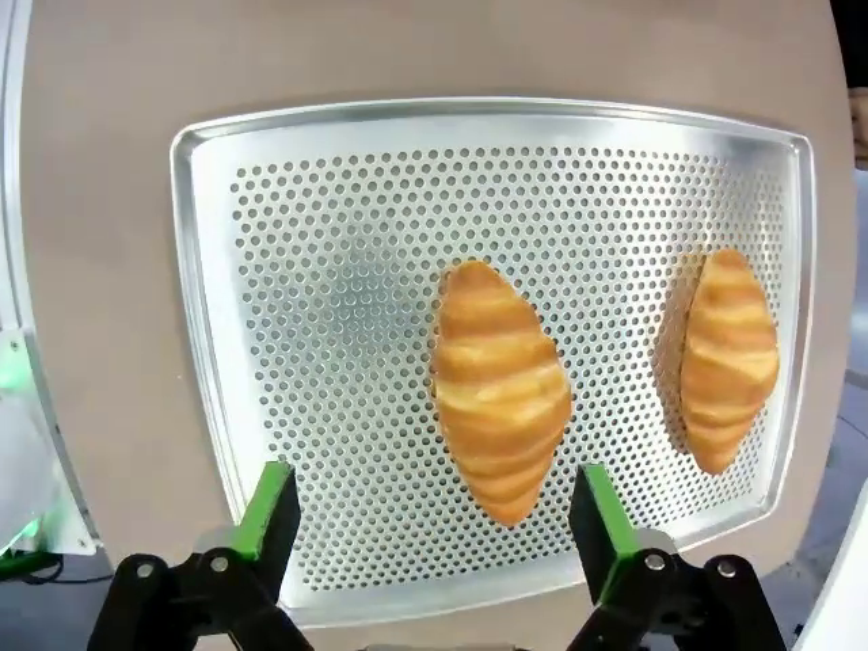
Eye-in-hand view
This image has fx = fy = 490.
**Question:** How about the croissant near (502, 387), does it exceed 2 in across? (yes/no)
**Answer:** Yes

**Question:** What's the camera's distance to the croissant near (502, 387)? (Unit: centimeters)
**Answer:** Roughly 22.2 cm

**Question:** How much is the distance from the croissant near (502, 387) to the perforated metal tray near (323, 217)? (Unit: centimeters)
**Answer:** Roughly 12.0 cm

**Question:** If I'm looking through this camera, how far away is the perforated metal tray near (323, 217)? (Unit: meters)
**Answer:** Roughly 0.236 m

